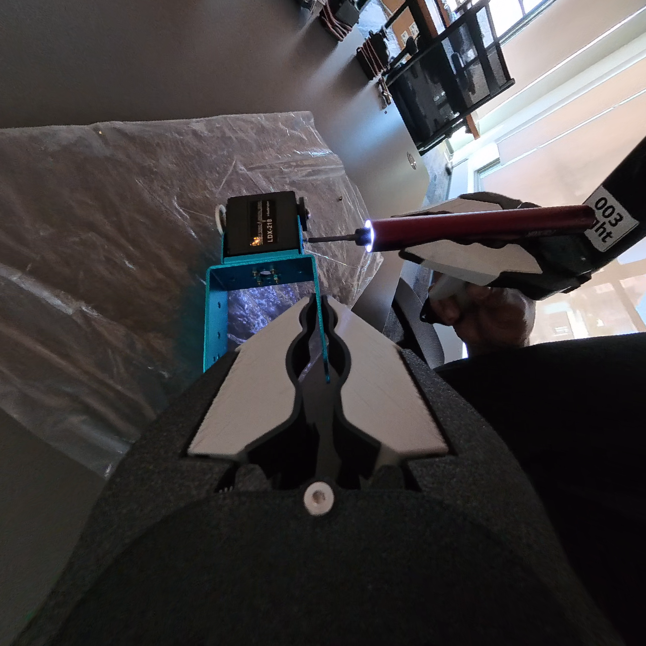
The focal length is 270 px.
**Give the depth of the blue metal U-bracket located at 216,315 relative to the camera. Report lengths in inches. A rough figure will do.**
5

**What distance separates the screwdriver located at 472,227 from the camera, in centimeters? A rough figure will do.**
17

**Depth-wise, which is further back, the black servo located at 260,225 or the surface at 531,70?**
surface at 531,70

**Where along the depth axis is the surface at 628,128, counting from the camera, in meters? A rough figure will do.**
2.54

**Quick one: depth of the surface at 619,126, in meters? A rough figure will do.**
2.64

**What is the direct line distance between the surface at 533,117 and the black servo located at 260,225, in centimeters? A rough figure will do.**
576

